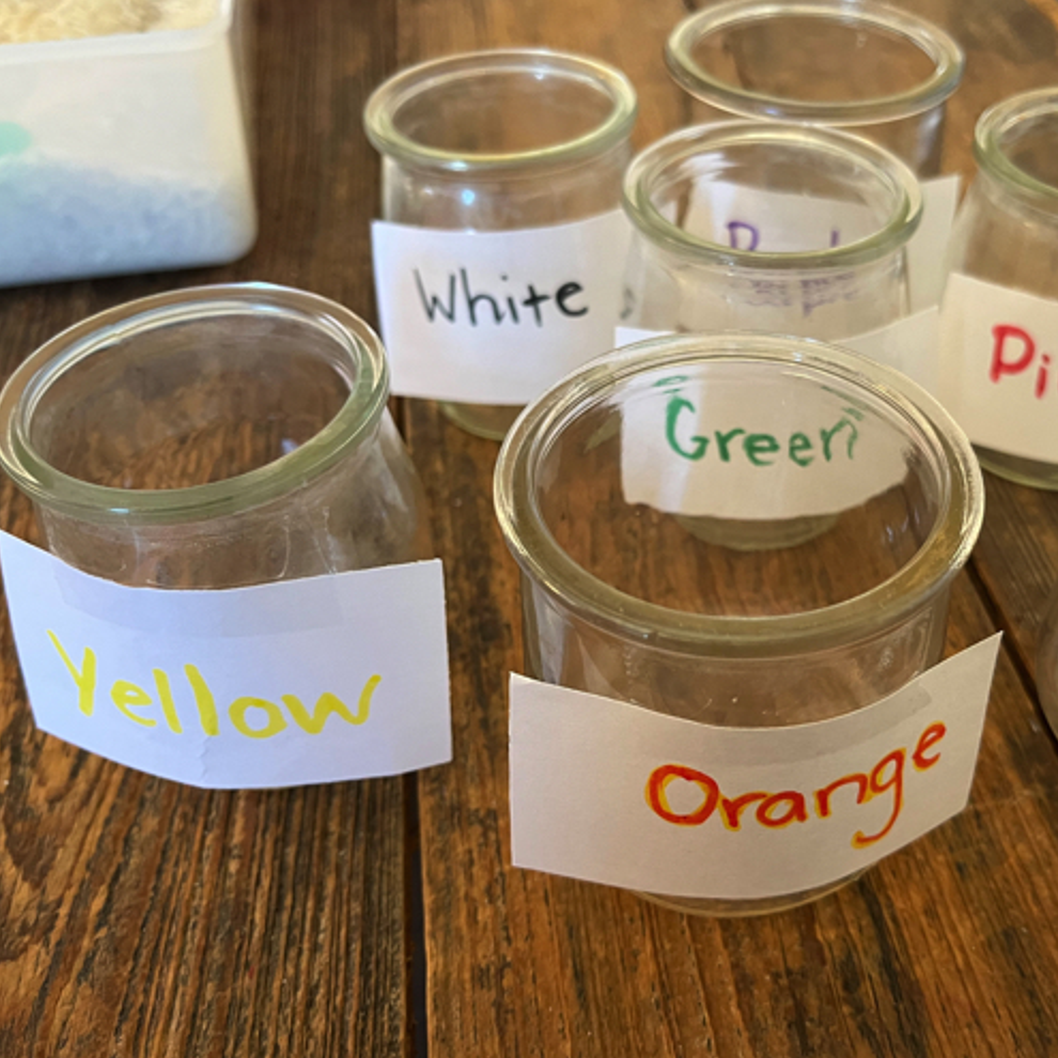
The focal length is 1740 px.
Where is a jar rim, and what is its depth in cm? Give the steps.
Pixel: (738, 627)
Edges: (494, 494), (982, 511)
Apparent size = √((982 - 494)² + (511 - 494)²) = 488 px
Actual size ≈ 7.0 cm
Depth = focal length × actual size / apparent size = 1740 × 7.0 / 488 = 25.0 cm
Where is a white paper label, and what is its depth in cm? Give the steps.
Pixel: (740, 785)
Edges: (514, 811), (971, 764)
Apparent size = √((971 - 514)² + (811 - 764)²) = 459 px
Actual size ≈ 6.6 cm
Depth = focal length × actual size / apparent size = 1740 × 6.6 / 459 = 25.0 cm
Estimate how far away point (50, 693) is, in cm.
28.0
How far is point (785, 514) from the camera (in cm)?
32.9
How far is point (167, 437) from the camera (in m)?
0.326
